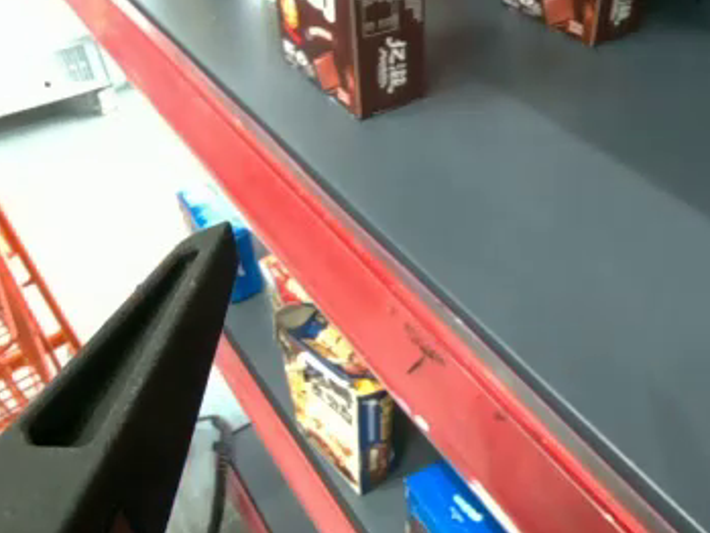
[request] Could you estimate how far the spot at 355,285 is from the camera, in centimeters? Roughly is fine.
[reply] The camera is 32 centimeters from the spot at 355,285.
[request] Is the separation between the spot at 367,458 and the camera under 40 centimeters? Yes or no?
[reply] no
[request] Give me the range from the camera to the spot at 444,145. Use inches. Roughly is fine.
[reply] Approximately 14 inches.
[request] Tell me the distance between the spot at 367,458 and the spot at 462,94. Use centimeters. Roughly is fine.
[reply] Estimated: 32 centimeters.
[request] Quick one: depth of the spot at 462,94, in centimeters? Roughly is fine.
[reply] About 40 centimeters from the camera.
